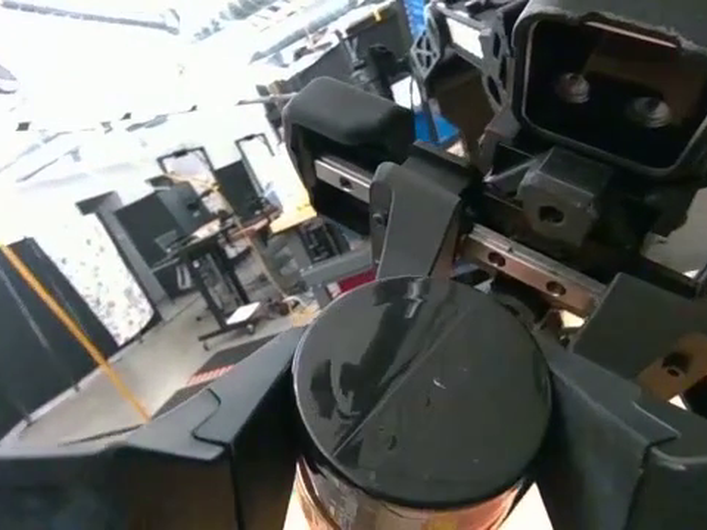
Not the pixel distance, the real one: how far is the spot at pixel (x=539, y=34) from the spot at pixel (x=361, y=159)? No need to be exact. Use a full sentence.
The straight-line distance between the spot at pixel (x=539, y=34) and the spot at pixel (x=361, y=159) is 66mm.
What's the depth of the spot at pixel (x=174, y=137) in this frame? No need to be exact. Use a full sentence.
The distance from the camera to the spot at pixel (x=174, y=137) is 5148mm.
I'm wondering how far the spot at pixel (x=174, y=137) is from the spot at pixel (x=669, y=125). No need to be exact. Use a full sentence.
The Euclidean distance from the spot at pixel (x=669, y=125) to the spot at pixel (x=174, y=137) measures 5573mm.
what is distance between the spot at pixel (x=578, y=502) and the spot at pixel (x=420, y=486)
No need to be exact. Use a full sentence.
The distance separating the spot at pixel (x=578, y=502) and the spot at pixel (x=420, y=486) is roughly 26mm.
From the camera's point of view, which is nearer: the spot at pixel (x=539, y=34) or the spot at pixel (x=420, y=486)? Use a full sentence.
Checking the spot at pixel (x=539, y=34) against the spot at pixel (x=420, y=486), the one with less depth is the spot at pixel (x=420, y=486).
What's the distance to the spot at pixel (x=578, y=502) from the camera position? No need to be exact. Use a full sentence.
Looking through the camera, the spot at pixel (x=578, y=502) is about 74mm away.
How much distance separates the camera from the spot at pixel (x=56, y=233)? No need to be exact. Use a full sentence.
The spot at pixel (x=56, y=233) is at a depth of 5349mm.
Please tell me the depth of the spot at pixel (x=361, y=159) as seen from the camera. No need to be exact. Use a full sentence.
The depth of the spot at pixel (x=361, y=159) is 158mm.
